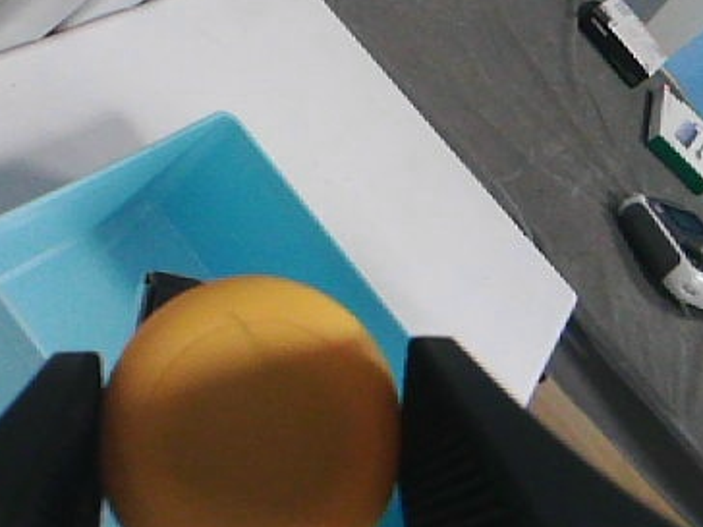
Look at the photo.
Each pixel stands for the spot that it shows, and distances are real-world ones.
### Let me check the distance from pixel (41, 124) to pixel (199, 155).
I'd say 117 millimeters.

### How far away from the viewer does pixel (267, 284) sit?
I'd say 120 millimeters.

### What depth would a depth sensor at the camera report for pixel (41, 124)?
I'd say 647 millimeters.

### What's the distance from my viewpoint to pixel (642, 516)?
The camera is 82 millimeters from pixel (642, 516).

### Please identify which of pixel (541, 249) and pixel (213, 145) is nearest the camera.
Pixel (213, 145).

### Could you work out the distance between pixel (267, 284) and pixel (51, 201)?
That's roughly 404 millimeters.

